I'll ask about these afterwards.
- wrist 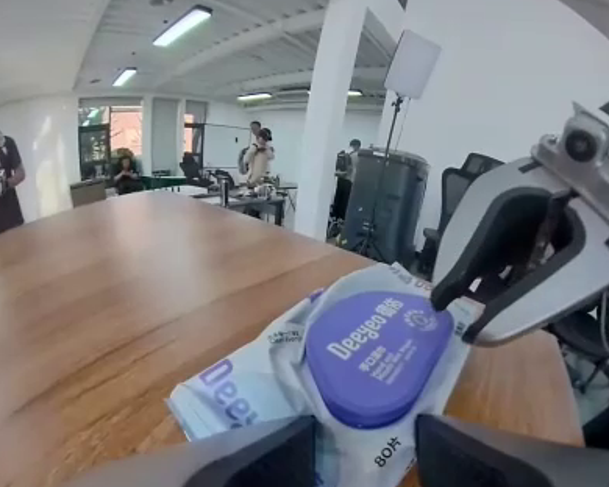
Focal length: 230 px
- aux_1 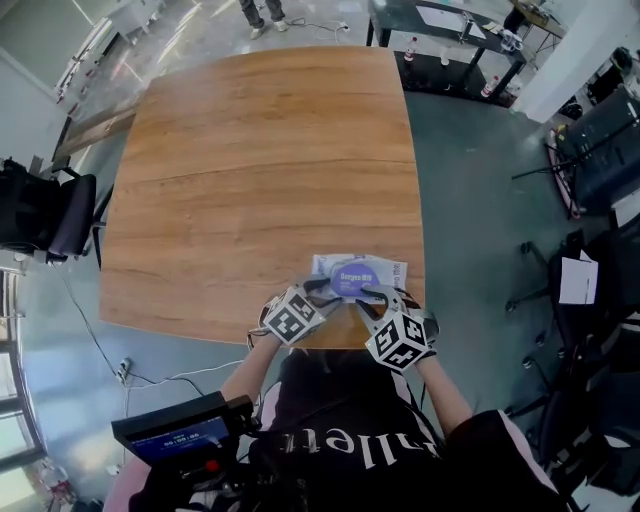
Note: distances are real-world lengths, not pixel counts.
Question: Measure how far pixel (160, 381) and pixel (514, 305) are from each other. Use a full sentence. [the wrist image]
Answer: The straight-line distance between pixel (160, 381) and pixel (514, 305) is 0.19 m.

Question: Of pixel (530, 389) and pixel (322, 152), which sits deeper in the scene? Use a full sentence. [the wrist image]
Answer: Between pixel (530, 389) and pixel (322, 152), the one lying at greater depth is pixel (322, 152).

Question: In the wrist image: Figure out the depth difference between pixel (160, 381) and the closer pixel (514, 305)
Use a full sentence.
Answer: The depth gap between pixel (514, 305) and the farther pixel (160, 381) is 0.05 m.

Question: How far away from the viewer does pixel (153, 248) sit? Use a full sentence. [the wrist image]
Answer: The camera sees pixel (153, 248) at a depth of 0.31 m.

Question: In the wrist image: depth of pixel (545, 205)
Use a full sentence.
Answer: Along the camera's viewing axis, pixel (545, 205) is 0.09 m out.

